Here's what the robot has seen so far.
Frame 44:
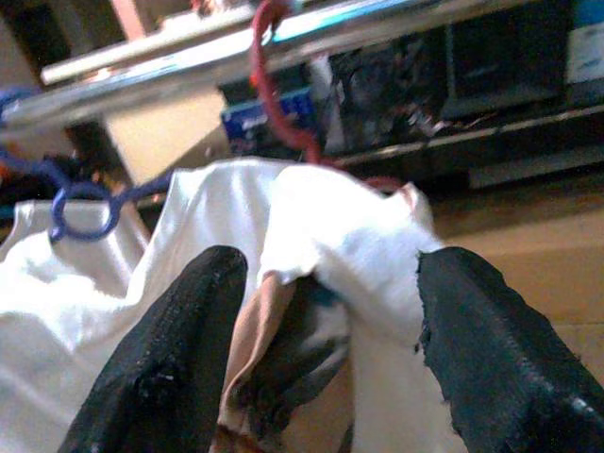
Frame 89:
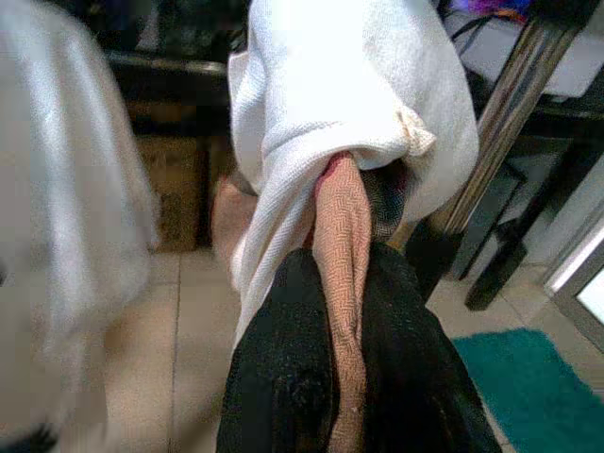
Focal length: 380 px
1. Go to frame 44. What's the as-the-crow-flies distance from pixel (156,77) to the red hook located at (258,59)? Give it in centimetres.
I get 5.9 cm.
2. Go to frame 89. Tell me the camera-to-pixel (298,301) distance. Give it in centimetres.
Depth: 6.5 cm.
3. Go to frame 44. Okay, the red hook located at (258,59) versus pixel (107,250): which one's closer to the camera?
The red hook located at (258,59), by the look of it.
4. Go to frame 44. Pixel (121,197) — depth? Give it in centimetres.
That's 27.5 cm.
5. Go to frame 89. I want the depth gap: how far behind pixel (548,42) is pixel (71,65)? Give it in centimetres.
About 12.5 cm further away.
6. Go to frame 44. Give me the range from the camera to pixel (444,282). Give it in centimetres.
It's about 8.8 cm away.
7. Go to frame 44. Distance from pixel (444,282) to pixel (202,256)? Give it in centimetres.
Just about 5.8 cm.
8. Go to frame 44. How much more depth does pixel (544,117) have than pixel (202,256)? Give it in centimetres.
Depth difference is 49.9 cm.
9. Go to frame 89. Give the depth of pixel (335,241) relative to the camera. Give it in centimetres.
Close to 7.4 cm.
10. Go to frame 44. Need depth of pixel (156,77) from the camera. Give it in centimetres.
Its depth is about 19.5 cm.
